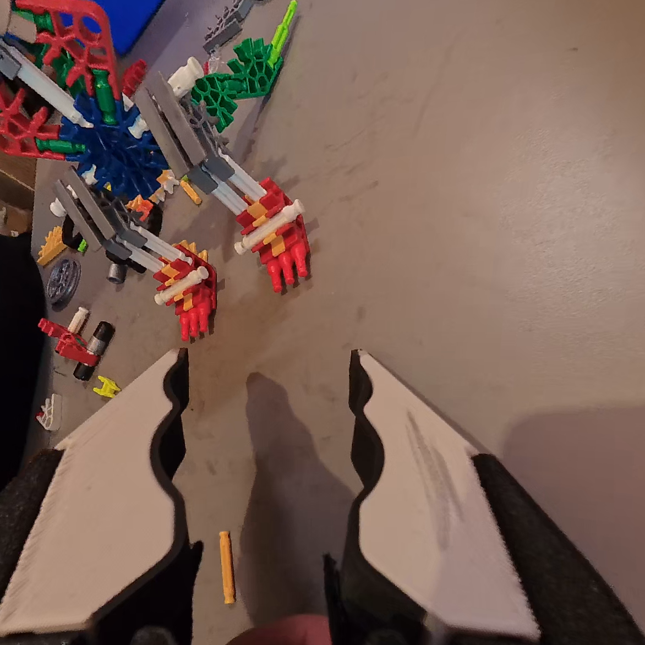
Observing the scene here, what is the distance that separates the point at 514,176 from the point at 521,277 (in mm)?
35

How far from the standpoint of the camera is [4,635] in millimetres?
48

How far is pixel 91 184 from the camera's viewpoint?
17.7cm

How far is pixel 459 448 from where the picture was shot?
0.094m

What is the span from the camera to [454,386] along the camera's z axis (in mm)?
138

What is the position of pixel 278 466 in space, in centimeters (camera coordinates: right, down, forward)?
(-1.7, 5.6, 15.9)

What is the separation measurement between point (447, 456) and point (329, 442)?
0.216 feet

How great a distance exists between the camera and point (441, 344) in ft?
0.478

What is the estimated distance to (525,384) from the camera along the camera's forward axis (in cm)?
12.7

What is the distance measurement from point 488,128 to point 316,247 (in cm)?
7.0

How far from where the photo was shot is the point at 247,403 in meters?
0.179

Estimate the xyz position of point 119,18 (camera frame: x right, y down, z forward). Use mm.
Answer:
(-163, -230, 384)

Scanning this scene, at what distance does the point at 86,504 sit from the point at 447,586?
2.43 inches

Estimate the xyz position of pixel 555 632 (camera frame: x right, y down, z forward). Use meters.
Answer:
(0.032, 0.043, 0.058)

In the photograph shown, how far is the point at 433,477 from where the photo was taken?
0.086 meters

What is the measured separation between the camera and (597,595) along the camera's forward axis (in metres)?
0.064
